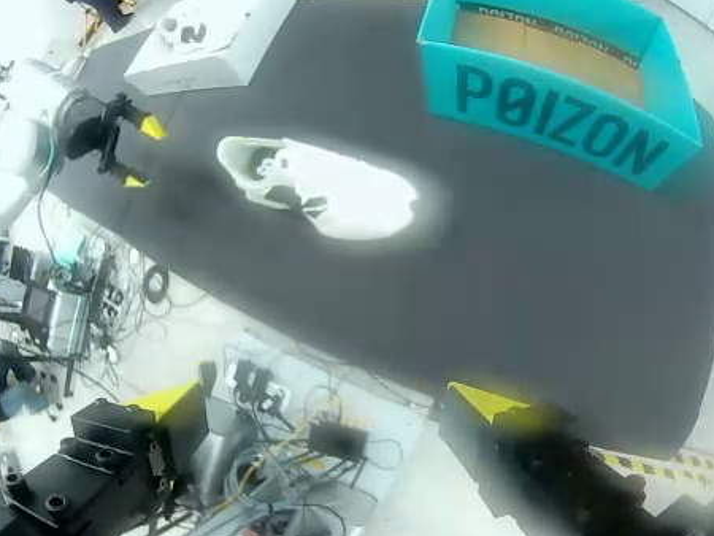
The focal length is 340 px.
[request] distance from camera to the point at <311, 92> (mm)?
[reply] The point at <311, 92> sits about 544 millimeters away.
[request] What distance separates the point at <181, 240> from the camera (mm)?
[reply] I'd say 563 millimeters.
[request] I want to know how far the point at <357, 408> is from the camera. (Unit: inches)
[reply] Depth: 42.2 inches.
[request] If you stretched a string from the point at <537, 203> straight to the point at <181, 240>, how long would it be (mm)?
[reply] Best guess: 600 millimeters.
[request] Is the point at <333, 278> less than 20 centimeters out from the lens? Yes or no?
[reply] no
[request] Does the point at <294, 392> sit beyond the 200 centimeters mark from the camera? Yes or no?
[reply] no
